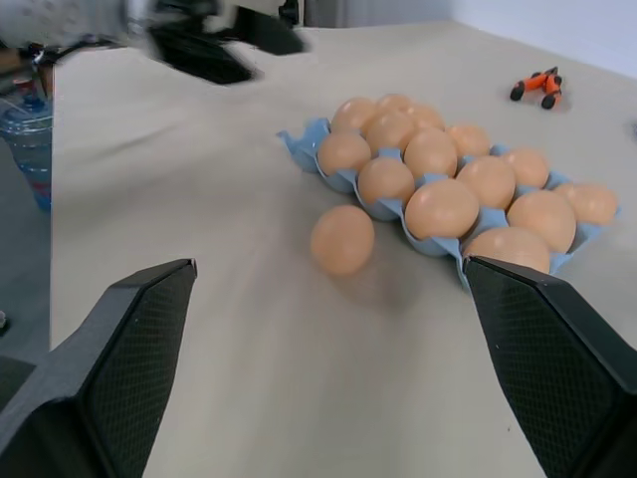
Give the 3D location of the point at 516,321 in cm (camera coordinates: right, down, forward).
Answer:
(4.2, 1.7, 8.0)

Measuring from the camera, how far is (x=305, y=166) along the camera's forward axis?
0.353 metres

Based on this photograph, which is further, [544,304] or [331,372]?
[331,372]

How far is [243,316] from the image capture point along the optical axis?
230 millimetres

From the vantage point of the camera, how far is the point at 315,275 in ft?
0.844

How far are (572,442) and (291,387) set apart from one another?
0.490 ft

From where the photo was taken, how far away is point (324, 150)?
1.016 feet

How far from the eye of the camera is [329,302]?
24.0 cm

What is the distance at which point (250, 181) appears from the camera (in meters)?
0.343

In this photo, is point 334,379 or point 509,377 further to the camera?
point 334,379

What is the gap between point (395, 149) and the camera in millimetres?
315

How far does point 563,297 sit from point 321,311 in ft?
0.560

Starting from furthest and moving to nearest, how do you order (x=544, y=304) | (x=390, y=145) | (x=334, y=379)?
(x=390, y=145)
(x=334, y=379)
(x=544, y=304)

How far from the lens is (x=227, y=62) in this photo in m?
0.273

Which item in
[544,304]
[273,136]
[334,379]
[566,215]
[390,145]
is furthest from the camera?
[273,136]

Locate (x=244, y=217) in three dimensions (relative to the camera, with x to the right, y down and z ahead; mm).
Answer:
(-53, -16, 304)

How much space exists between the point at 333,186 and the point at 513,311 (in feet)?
0.824

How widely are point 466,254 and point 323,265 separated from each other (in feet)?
0.283

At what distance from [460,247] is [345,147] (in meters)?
0.118

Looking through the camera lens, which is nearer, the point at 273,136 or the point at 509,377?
the point at 509,377

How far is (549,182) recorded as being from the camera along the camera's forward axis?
29.2 cm

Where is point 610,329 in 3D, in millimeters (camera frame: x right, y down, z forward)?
(50, 15, 65)

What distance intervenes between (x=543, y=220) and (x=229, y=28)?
0.859 feet
